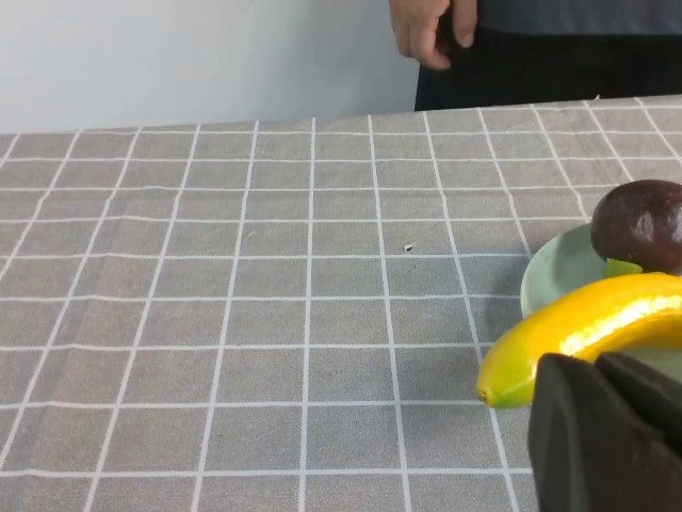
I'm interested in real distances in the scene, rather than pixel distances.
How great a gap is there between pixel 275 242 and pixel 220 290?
5.8cm

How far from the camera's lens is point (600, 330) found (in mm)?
311

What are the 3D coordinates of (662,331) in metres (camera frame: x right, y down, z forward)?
(0.172, 0.032, 0.345)

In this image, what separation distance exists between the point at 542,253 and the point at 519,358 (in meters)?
0.14

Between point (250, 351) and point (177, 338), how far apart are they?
4.6cm

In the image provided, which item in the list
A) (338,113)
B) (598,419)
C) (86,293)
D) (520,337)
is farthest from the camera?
(338,113)

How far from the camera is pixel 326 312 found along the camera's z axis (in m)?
0.40

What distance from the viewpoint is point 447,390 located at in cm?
35.0

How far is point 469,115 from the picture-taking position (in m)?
0.58

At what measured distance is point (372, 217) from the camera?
18.52 inches

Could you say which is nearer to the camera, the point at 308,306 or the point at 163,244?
the point at 308,306

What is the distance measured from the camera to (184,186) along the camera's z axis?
501 mm

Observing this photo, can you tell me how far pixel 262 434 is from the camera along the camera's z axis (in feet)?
1.08

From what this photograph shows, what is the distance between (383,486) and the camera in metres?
0.31

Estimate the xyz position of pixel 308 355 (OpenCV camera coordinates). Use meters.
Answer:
(-0.017, 0.049, 0.369)

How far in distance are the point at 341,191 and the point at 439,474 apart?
246mm

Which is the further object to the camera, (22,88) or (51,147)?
(22,88)

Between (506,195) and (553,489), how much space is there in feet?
1.34

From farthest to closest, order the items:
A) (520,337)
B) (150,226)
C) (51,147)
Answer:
(51,147) > (150,226) > (520,337)

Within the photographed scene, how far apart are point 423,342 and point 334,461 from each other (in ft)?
0.30

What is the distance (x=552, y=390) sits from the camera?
10.1cm

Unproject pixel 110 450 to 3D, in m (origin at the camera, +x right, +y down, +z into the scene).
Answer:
(-0.113, 0.090, 0.325)

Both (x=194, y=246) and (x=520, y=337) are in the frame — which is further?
(x=194, y=246)
